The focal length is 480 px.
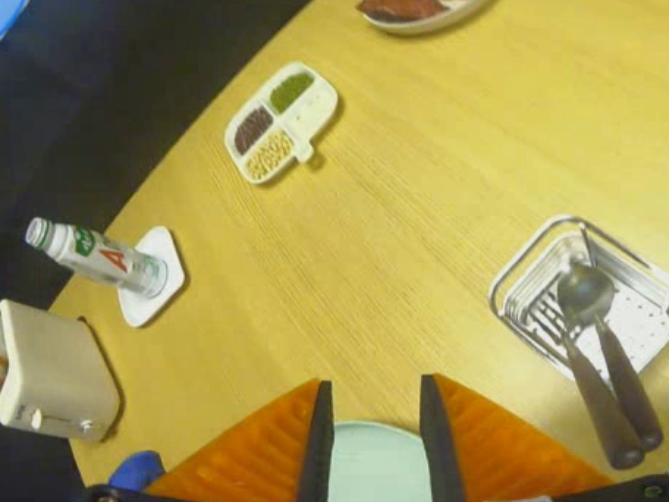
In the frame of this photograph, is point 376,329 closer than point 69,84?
Yes

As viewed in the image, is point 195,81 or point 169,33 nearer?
point 169,33

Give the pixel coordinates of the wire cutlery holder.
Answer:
(644, 304)

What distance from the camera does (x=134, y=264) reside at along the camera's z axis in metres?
0.594

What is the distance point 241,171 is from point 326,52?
24.3cm

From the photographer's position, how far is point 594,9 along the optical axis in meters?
0.402

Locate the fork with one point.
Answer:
(597,401)

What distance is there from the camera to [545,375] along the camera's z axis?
0.312m

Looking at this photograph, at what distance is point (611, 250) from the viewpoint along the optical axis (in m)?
0.317

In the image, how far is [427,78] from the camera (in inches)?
20.03

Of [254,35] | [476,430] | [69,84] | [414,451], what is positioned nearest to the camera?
[476,430]

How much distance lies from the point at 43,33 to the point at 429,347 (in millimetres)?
713

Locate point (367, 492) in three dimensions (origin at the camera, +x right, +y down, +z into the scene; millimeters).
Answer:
(22, 227, 346)

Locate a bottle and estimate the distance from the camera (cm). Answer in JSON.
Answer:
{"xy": [96, 256], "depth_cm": 54.9}

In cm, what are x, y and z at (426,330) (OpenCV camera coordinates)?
(7.4, 7.7, 38.7)

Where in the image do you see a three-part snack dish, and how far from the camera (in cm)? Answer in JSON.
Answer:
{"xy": [280, 122], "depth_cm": 62.0}

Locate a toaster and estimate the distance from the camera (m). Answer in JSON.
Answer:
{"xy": [52, 372], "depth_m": 0.545}

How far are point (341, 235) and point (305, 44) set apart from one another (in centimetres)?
41.3

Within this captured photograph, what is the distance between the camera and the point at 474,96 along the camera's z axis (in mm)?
458

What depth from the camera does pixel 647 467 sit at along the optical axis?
23.6 centimetres

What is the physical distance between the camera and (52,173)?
0.719 m

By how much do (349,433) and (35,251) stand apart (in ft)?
2.442
